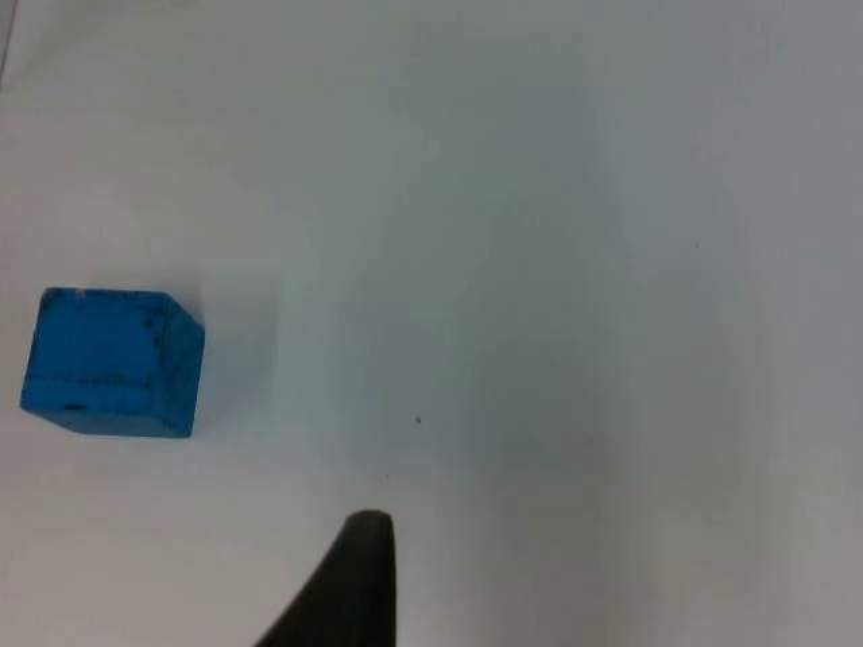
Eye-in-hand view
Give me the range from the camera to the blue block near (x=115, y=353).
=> Roughly 31.7 centimeters.
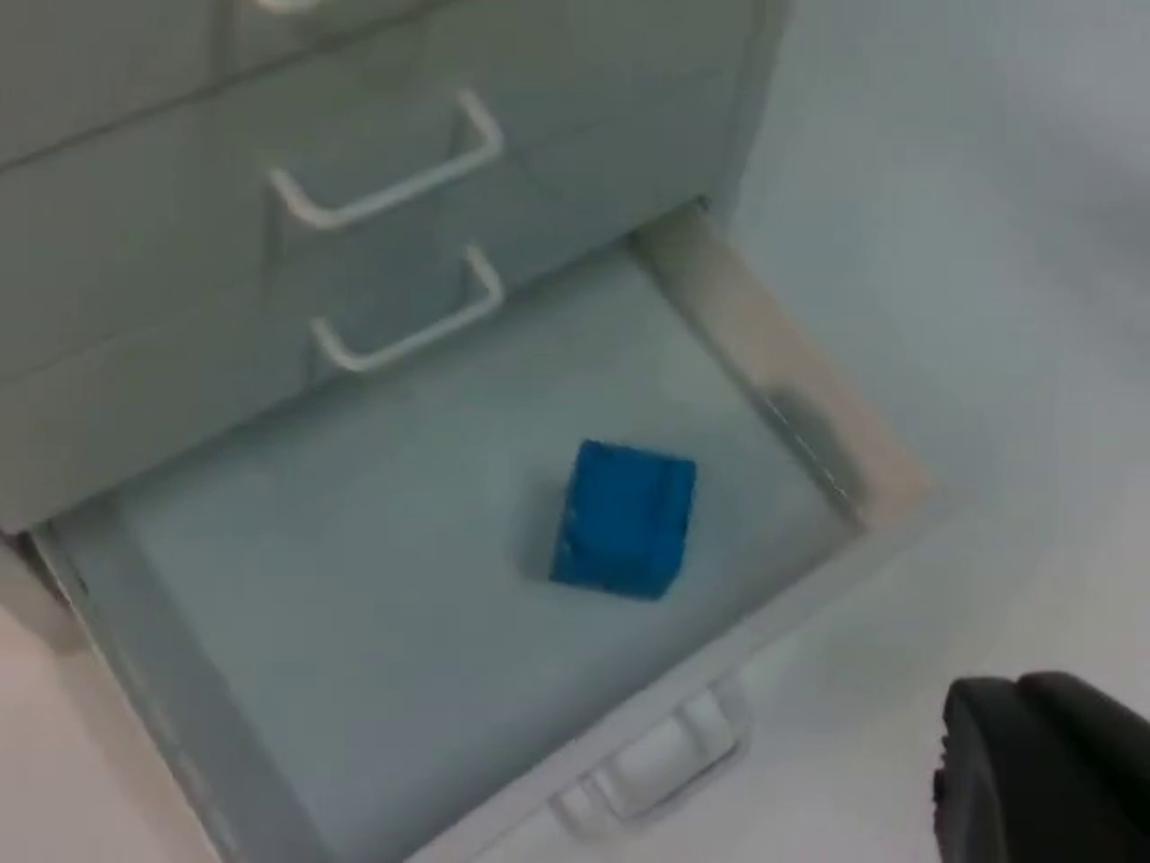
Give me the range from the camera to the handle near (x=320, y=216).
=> Roughly 33.9 centimeters.
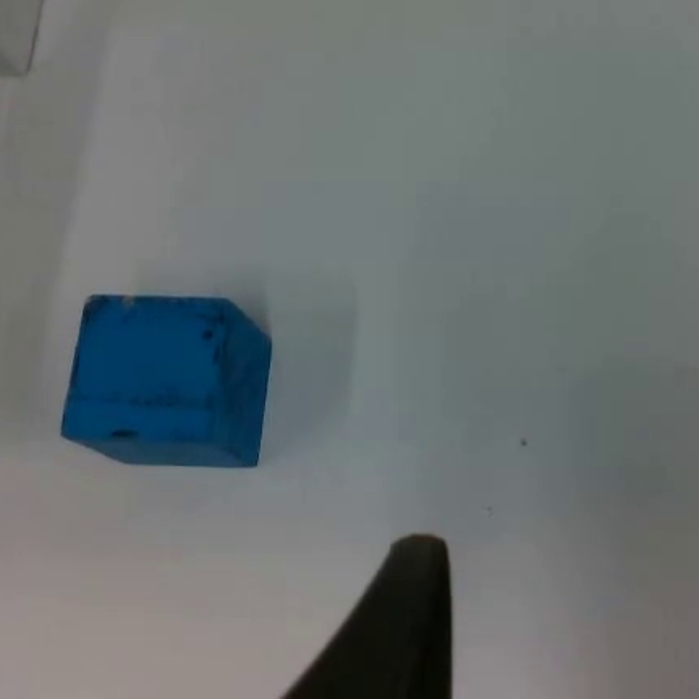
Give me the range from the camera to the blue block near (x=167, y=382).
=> Roughly 32.5 centimeters.
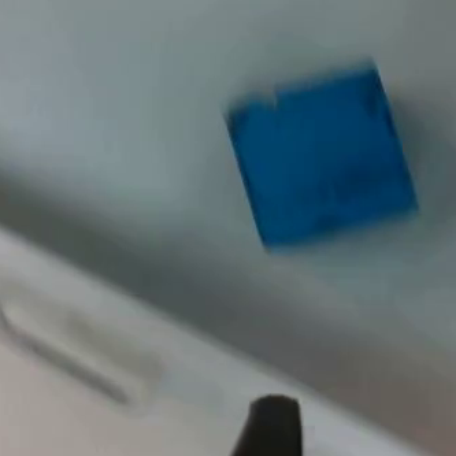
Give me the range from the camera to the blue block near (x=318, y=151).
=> Roughly 25.7 centimeters.
